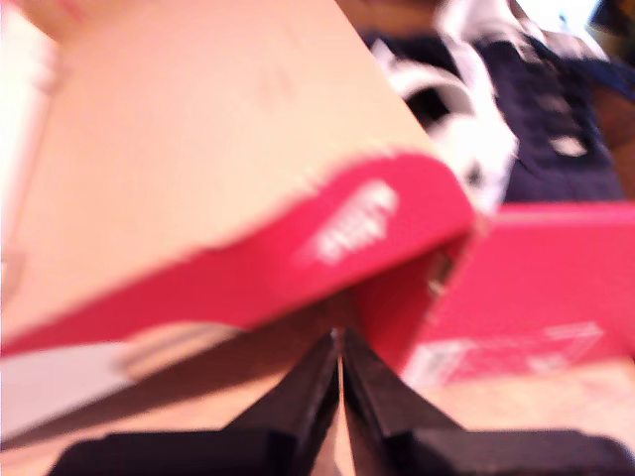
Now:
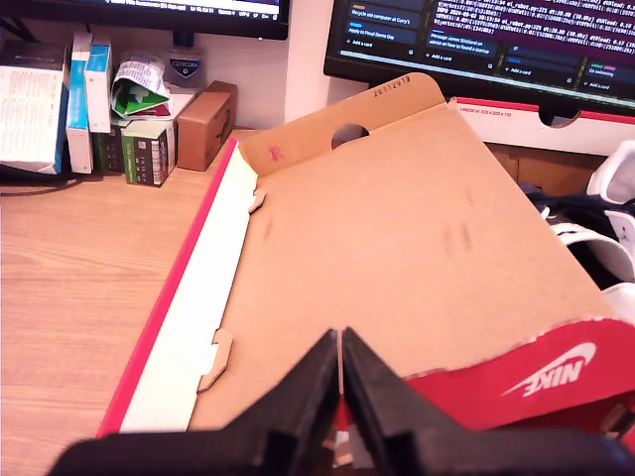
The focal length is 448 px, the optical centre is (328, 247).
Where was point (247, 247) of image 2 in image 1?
[44, 136]
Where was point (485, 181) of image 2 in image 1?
[315, 19]
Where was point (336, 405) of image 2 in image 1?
on the gripper
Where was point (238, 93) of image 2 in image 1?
out of view
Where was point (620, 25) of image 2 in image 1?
out of view
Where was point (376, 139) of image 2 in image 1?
out of view
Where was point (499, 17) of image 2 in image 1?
out of view
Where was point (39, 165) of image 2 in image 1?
out of view
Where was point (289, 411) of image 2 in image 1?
on the gripper
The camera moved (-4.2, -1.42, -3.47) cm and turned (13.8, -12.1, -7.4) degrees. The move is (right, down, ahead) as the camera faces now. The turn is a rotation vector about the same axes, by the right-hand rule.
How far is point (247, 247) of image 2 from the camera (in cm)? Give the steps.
In image 1: (44, 136)
Lens distortion: small
Corrected for the turn = (44, 136) rotated by (-13.8, 12.1, 7.4) degrees = (177, 226)
Disparity in x = 177 - 247 = -70 px
Pixels from centre = 177 - 328 = -151 px
Depth = (focal length * move right - pixels from centre * move ahead) / disparity = (448 * (-4.2) - (-151) * (-3.47)) / (-70) = (-1881.6 - 523.97) / (-70) = -2405.57 / (-70) = 34.4 cm
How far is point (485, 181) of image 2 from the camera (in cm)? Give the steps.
In image 1: (315, 19)
Lens distortion: small
Corrected for the turn = (315, 19) rotated by (-13.8, 12.1, 7.4) degrees = (429, 145)
Disparity in x = 429 - 485 = -56 px
Pixels from centre = 429 - 328 = 101 px
Depth = (focal length * move right - pixels from centre * move ahead) / disparity = (448 * (-4.2) - 101 * (-3.47)) / (-56) = (-1881.6 - (-350.47)) / (-56) = -1531.13 / (-56) = 27.3 cm
